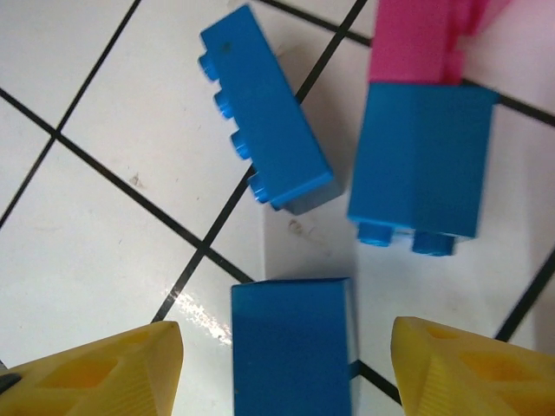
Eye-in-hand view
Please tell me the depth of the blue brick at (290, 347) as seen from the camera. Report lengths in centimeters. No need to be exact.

9cm.

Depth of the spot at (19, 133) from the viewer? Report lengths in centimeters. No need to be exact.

17cm.

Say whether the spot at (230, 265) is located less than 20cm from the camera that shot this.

Yes.

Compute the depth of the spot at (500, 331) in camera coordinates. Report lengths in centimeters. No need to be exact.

10cm.

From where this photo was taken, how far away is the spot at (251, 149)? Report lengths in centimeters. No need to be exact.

10cm.

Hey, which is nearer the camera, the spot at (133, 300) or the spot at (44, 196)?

The spot at (133, 300).

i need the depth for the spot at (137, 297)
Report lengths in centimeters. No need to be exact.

14cm.

